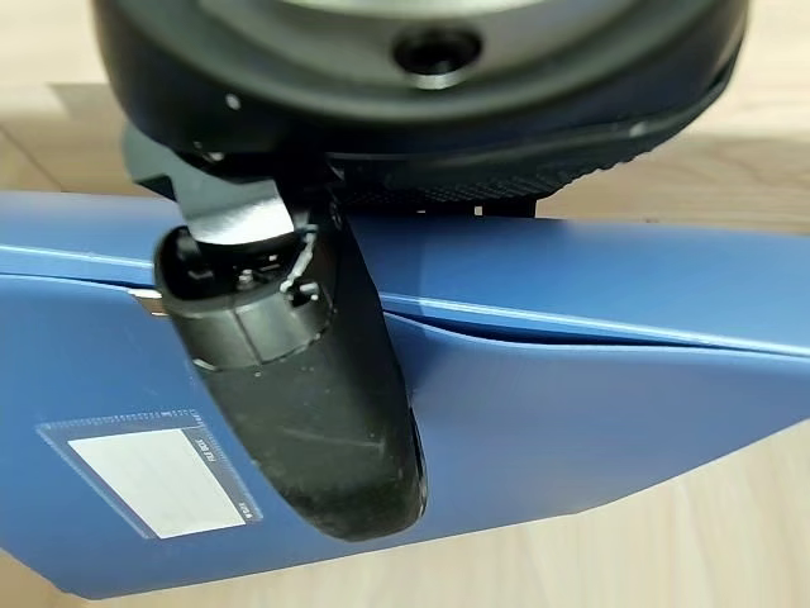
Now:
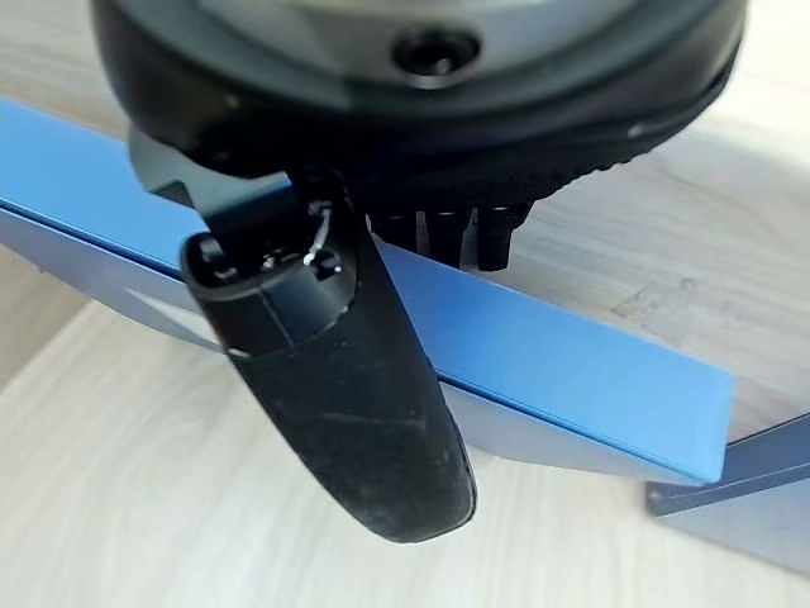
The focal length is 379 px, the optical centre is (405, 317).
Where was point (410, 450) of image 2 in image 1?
on the gripper
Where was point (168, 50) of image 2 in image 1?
on the gripper
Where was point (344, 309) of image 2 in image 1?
moved
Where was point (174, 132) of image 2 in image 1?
on the gripper
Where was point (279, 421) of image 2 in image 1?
on the gripper
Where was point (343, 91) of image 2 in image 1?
moved
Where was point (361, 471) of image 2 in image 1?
on the gripper
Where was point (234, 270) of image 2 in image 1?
on the gripper
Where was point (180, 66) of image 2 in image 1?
on the gripper
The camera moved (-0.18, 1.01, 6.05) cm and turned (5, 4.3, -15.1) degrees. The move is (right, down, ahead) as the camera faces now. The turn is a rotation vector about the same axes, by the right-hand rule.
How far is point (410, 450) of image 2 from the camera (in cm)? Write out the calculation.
Same point in image 1: it moves with the camera, so can't triangulate
Estimated depth ≈ 7.1 cm
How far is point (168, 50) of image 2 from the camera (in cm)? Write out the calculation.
Same point in image 1: it moves with the camera, so can't triangulate
Estimated depth ≈ 4.0 cm
